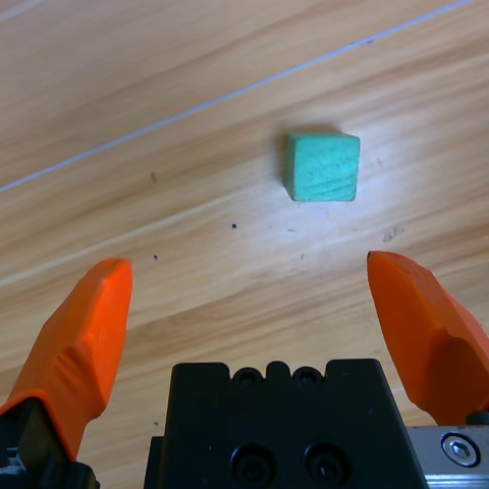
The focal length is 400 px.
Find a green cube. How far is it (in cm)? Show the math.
Pixel: (322, 165)
Edges: (320, 132), (320, 201)
Apparent span = 201 - 132 = 69 px
Actual span: about 4.2 cm
Distance = focal length * actual span / apparent span = 400 * 4.2 / 69 = 24.3 cm
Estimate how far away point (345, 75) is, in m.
0.270
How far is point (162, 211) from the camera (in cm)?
30.4
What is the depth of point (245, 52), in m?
0.266
